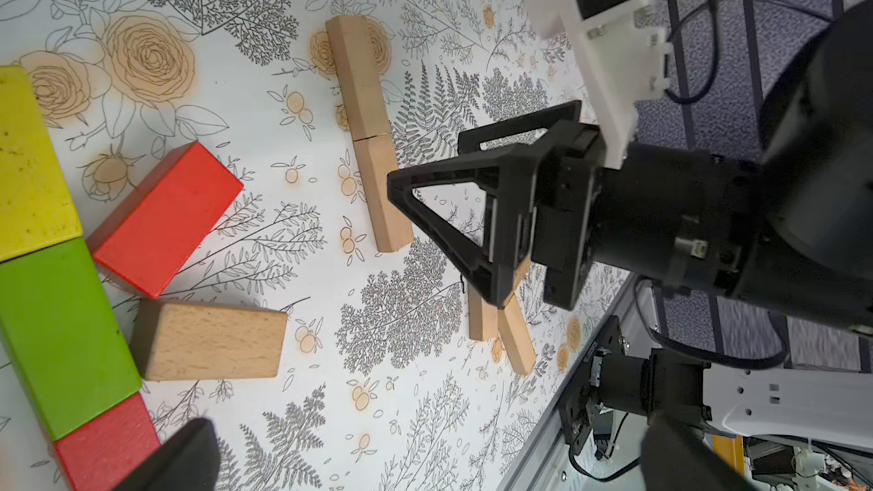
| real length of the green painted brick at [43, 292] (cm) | 6.0 |
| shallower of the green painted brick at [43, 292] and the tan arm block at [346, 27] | green painted brick |
